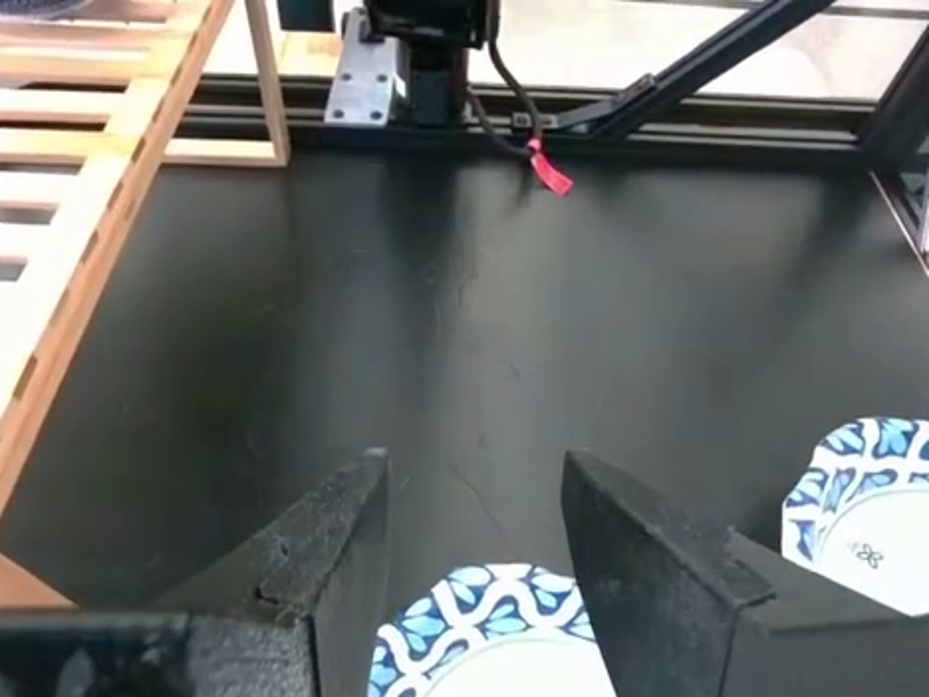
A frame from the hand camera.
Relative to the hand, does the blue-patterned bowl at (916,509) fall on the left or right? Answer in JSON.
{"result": "right"}
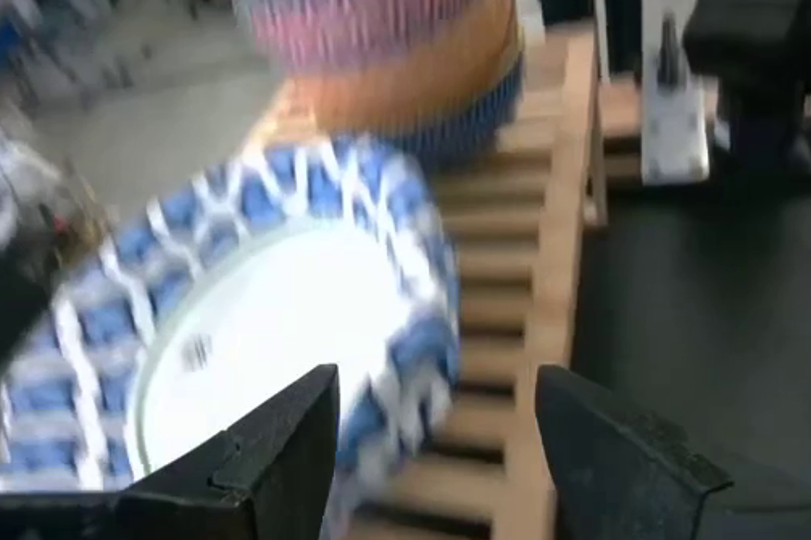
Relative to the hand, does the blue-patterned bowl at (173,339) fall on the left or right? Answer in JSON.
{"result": "left"}
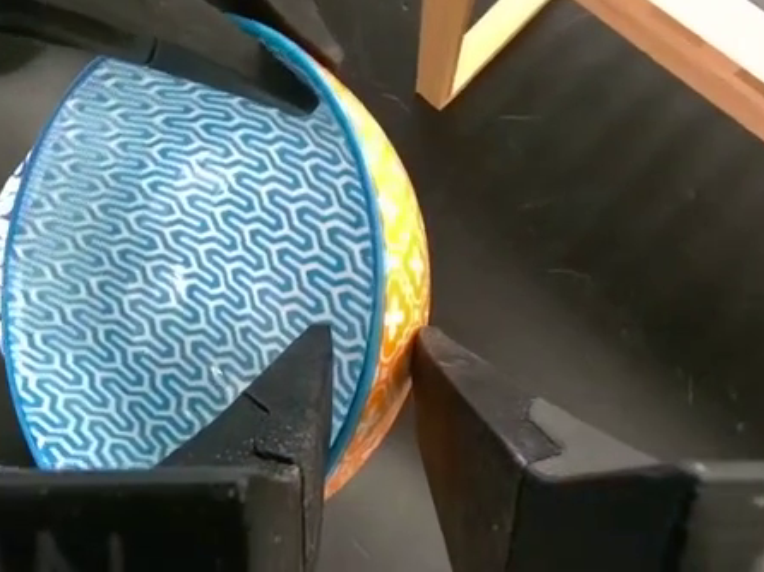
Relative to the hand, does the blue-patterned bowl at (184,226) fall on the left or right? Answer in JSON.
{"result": "left"}
